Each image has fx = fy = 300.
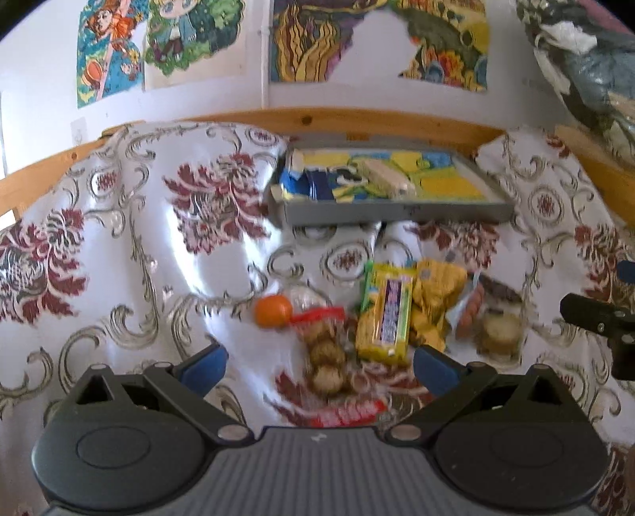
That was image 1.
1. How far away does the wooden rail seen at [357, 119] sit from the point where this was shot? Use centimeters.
54.0
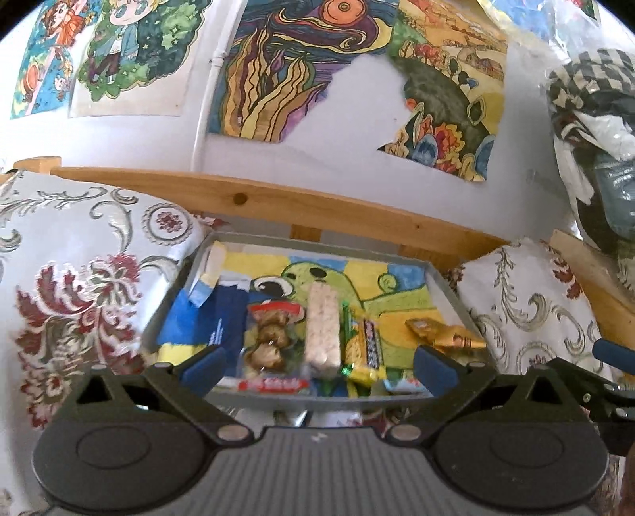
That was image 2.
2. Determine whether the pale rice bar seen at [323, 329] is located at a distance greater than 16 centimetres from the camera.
yes
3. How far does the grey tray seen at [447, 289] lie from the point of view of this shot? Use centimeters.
41.7
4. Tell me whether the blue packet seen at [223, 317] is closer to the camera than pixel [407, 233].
yes
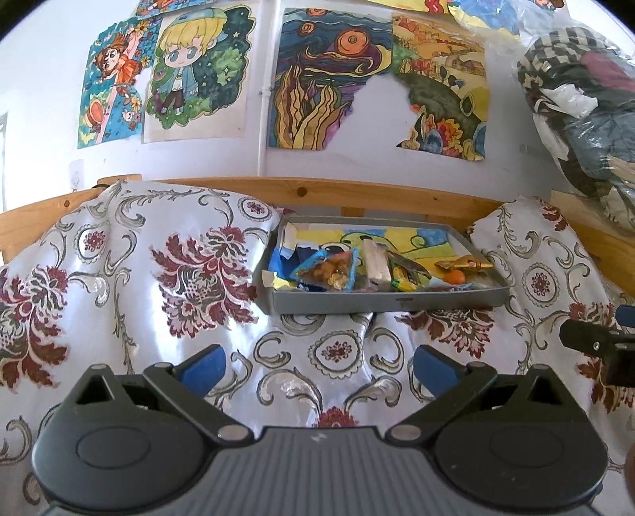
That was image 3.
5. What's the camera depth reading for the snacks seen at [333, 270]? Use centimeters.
40.9
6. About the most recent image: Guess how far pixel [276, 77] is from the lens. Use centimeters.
54.0
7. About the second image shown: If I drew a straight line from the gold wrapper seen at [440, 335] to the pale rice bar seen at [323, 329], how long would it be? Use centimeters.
13.5
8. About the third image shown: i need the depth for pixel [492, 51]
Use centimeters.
50.9
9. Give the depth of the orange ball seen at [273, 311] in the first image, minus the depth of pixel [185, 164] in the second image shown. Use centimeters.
-15.6
